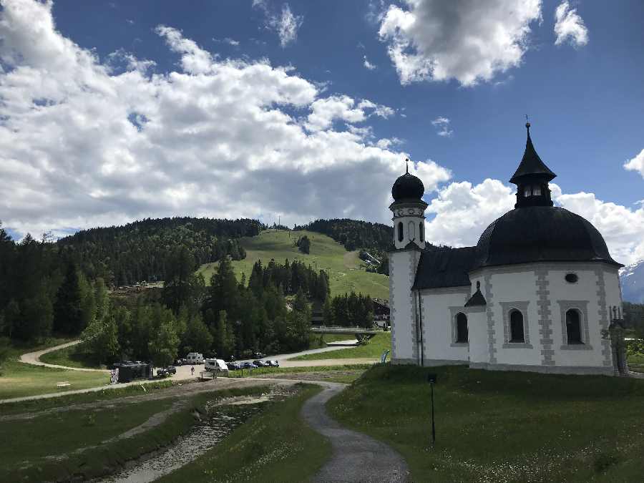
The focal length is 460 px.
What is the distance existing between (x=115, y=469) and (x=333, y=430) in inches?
526

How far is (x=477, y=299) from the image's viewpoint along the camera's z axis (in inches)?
1634

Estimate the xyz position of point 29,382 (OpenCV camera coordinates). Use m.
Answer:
(-35.31, 17.03, 55.50)

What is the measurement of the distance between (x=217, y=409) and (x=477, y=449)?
30.2 metres

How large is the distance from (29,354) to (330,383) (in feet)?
181

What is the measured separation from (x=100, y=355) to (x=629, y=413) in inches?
2958

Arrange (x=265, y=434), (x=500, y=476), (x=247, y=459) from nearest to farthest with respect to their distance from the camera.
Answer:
(x=500, y=476), (x=247, y=459), (x=265, y=434)

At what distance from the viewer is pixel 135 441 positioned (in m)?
31.1

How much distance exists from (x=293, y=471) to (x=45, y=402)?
3501 centimetres

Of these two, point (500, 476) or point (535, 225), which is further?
point (535, 225)

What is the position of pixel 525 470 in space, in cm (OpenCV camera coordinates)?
(805, 906, 1817)

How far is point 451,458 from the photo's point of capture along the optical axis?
70.1 ft

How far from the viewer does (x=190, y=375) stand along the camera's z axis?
67.4 m

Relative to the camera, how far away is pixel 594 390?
32688 mm

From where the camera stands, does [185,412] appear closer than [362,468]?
No

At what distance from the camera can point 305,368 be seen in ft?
252

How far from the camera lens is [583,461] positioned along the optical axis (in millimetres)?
18000

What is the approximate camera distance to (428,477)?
59.3 ft

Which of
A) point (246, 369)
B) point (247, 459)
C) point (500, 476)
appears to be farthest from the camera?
point (246, 369)

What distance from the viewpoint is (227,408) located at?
4609 cm

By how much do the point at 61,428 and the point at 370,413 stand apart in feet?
73.8

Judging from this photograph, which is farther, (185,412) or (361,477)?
(185,412)

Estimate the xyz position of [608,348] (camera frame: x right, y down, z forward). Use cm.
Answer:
(2261, 847, 3625)
